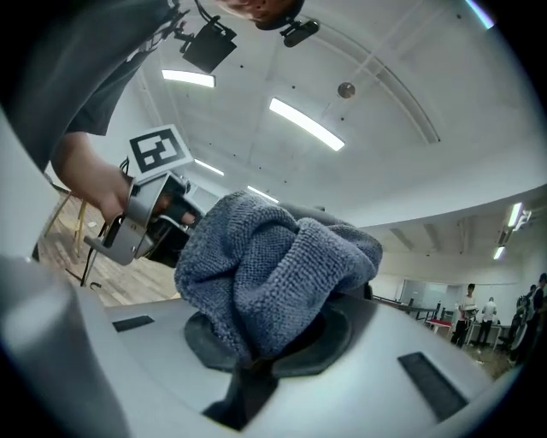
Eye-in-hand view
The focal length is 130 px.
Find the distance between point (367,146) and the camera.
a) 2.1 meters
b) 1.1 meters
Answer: a
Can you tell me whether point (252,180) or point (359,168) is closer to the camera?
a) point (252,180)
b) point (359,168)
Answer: b
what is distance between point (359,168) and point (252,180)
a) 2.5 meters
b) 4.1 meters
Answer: b
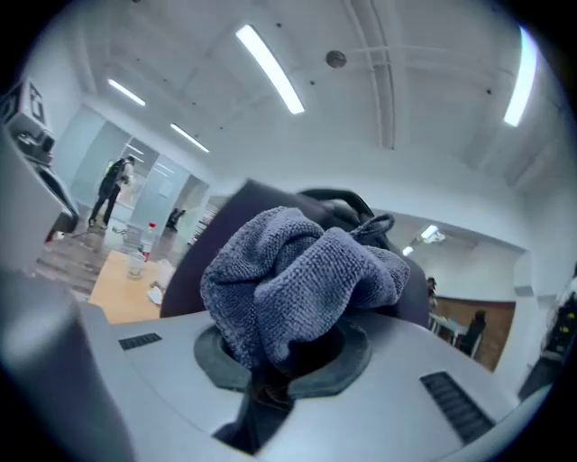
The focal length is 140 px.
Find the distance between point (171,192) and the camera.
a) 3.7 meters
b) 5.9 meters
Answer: a
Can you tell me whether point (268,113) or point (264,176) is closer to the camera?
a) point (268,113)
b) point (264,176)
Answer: a
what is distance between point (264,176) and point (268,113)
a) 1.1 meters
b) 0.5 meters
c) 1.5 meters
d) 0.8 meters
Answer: c
